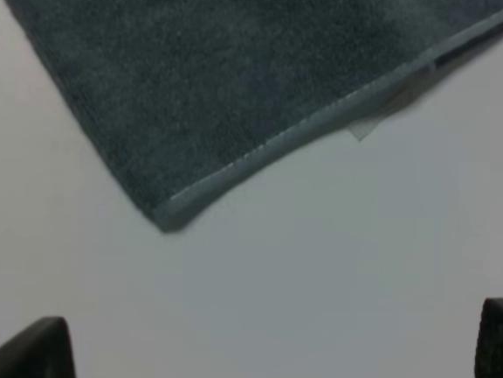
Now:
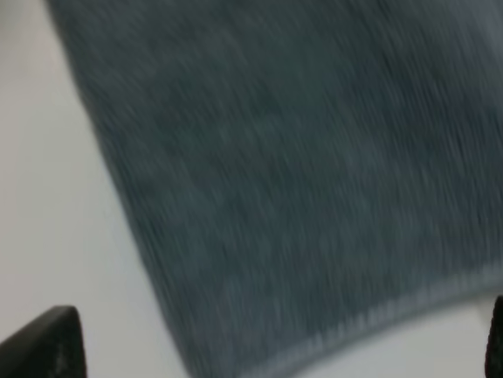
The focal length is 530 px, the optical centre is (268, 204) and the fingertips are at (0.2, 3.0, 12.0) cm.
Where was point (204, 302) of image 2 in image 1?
[135, 145]
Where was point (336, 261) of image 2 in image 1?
[234, 105]
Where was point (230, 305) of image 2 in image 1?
[156, 145]
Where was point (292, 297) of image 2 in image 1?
[204, 135]
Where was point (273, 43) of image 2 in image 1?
out of view
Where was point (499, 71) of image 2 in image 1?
out of view
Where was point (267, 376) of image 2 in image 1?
[194, 192]
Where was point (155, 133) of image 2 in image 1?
[74, 28]
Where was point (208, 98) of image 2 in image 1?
out of view
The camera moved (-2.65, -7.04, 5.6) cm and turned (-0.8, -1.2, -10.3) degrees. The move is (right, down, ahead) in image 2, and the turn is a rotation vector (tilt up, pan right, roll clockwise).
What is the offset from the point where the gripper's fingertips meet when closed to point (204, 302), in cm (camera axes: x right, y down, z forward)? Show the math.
In image 1: (135, 145)
Lens distortion: small
Without the rotation = (135, 145) rotated by (0.8, 1.2, 10.3) degrees = (160, 116)
Parallax in y = 116 - 302 = -186 px
Pixels from centre = 116 - 204 = -88 px
Depth = (focal length * move down - pixels from centre * move ahead) / parallax = (530 * (-7.04) - (-88) * 5.6) / (-186) = (-3731.2 - (-492.8)) / (-186) = -3238.4 / (-186) = 17.4 cm
Right of the camera = (x - centre x) * depth / focal length = (204 - 268) * 17.4 / 530 = -2.1 cm
Down from the camera = (y - centre y) * depth / focal length = (302 - 204) * 17.4 / 530 = 3.2 cm
From the fingertips = (right, down, depth) - fingertips = (-2.1, 3.2, 17.4) - (0.2, 3.0, 12.0) = (-2.3, 0.2, 5.4) cm
If I closed now, would that point be between the fingertips? no
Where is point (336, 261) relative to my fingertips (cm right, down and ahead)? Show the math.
In image 1: (234, 105)
Lens distortion: small
Without the rotation = (234, 105) rotated by (0.8, 1.2, 10.3) degrees = (264, 94)
Parallax in y = 94 - 261 = -167 px
Pixels from centre = 94 - 204 = -110 px
Depth = (focal length * move down - pixels from centre * move ahead) / parallax = (530 * (-7.04) - (-110) * 5.6) / (-167) = (-3731.2 - (-616)) / (-167) = -3115.2 / (-167) = 18.7 cm
Right of the camera = (x - centre x) * depth / focal length = (336 - 268) * 18.7 / 530 = 2.4 cm
Down from the camera = (y - centre y) * depth / focal length = (261 - 204) * 18.7 / 530 = 2.0 cm
From the fingertips = (right, down, depth) - fingertips = (2.4, 2.0, 18.7) - (0.2, 3.0, 12.0) = (2.2, -1.0, 6.7) cm
If I closed now, would that point be between the fingertips? no
